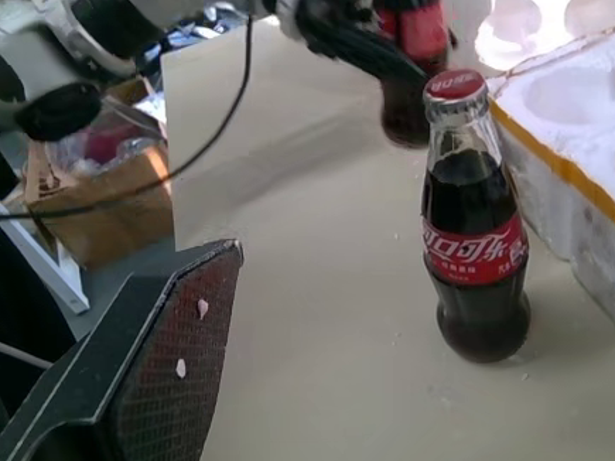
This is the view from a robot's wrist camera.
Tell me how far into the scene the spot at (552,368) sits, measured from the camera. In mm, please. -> approx. 310 millimeters
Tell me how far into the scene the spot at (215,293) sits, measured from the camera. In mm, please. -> approx. 90 millimeters
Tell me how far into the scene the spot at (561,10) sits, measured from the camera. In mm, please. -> approx. 452 millimeters
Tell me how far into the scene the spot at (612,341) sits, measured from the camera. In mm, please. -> approx. 308 millimeters
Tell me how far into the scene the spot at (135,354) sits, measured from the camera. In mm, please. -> approx. 64 millimeters
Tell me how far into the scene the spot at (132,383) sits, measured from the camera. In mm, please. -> approx. 62 millimeters
